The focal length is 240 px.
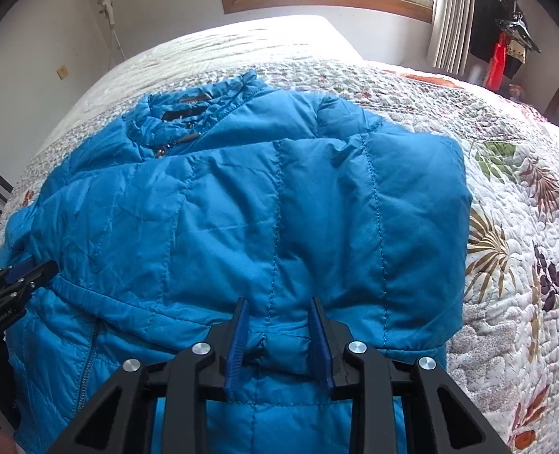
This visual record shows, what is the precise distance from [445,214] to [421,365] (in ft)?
0.259

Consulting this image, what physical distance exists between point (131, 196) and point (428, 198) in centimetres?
20.5

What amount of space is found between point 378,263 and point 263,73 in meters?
0.322

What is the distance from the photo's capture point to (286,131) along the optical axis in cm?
19.1

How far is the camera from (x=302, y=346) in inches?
4.07

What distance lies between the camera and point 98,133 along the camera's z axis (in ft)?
0.812

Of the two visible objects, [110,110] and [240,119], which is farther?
[110,110]

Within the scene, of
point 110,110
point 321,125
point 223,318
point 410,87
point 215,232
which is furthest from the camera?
point 110,110

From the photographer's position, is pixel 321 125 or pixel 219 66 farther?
pixel 219 66

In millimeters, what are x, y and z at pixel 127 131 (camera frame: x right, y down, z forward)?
(-189, -123, 233)

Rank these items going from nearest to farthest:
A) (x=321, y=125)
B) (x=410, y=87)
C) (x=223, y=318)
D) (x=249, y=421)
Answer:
(x=249, y=421) → (x=223, y=318) → (x=321, y=125) → (x=410, y=87)

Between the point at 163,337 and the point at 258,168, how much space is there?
0.404 ft

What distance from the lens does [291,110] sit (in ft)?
0.667

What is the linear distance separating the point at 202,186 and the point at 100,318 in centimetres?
11.8

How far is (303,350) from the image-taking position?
0.335ft

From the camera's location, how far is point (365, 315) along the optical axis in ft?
0.329

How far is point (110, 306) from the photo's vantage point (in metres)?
0.115

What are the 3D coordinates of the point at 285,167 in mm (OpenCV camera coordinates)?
(4, -40, 156)

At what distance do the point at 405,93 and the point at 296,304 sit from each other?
1.028 ft

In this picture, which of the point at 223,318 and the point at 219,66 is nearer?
the point at 223,318

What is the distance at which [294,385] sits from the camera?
0.096 meters

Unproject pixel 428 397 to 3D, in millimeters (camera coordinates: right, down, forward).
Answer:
(44, 49, 45)

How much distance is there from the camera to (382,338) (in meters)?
0.092
